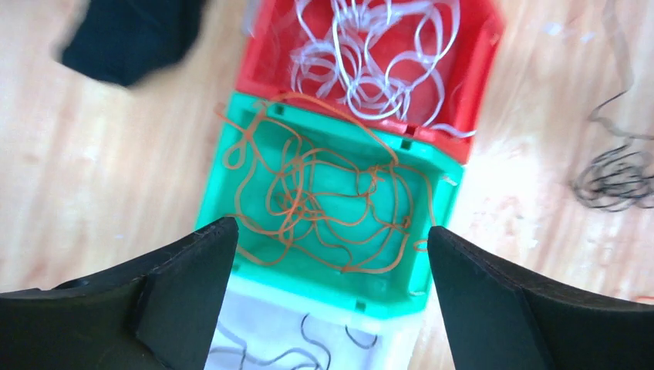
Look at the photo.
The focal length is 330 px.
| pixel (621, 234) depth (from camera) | 0.289m |
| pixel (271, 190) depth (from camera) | 0.300m |
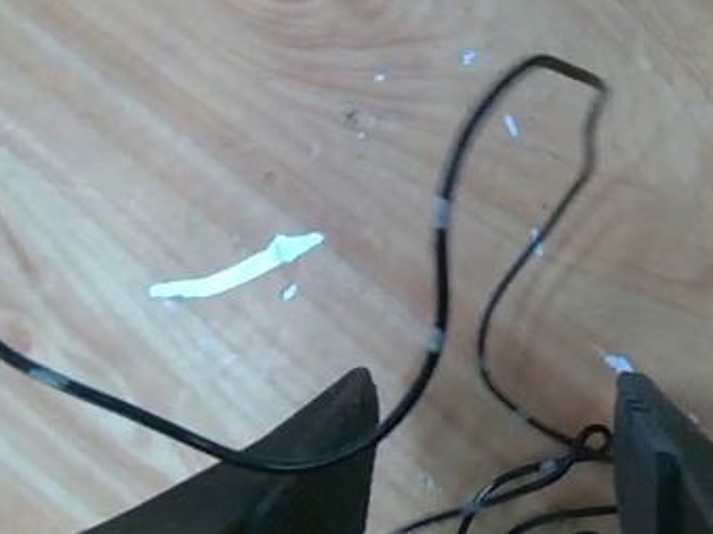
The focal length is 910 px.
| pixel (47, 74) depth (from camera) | 0.181m |
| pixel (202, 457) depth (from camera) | 0.175m |
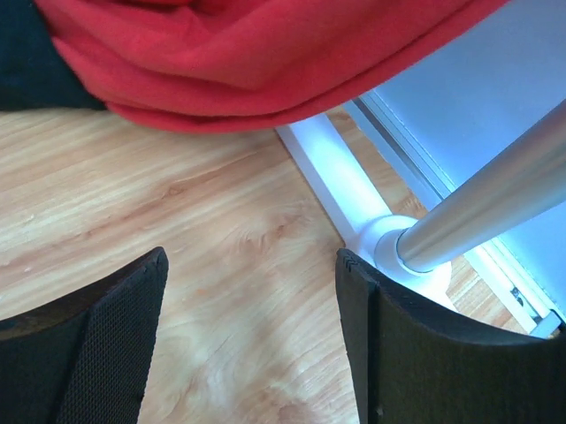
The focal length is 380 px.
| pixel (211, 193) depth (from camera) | 0.240m |
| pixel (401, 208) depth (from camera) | 0.268m |
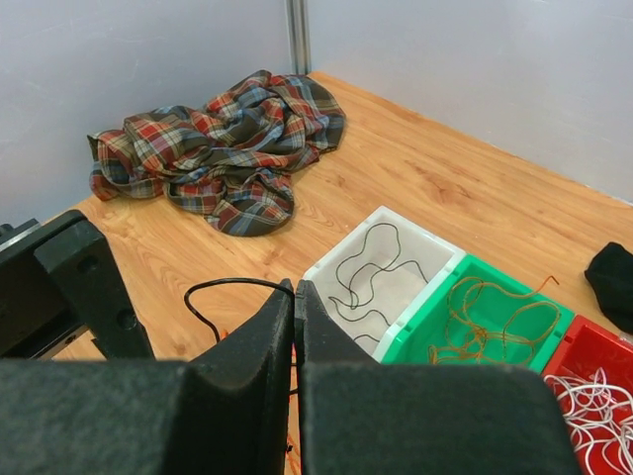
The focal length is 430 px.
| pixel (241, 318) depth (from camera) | 0.528m |
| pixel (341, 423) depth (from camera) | 0.031m |
